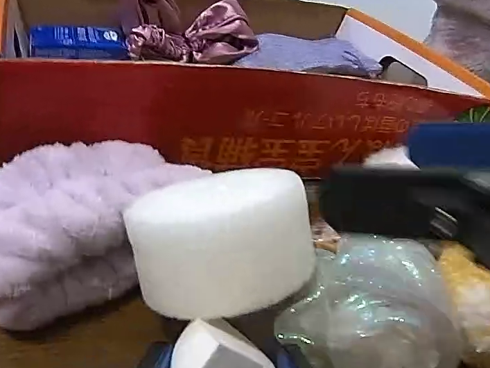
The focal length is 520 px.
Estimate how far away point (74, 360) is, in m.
0.17
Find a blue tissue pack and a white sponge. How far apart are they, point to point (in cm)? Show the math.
Blue tissue pack: at (50, 40), depth ≈ 35.8 cm
White sponge: at (220, 244), depth ≈ 13.5 cm
Gap across the image ≈ 19.8 cm
Depth gap = 35.8 - 13.5 = 22.3 cm
Total distance = √(gap across the image² + depth gap²) = √(19.8² + 22.3²) = 29.8 cm
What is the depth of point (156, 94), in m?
0.22
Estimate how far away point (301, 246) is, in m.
0.15
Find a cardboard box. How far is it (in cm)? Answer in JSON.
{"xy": [208, 116], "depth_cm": 24.0}
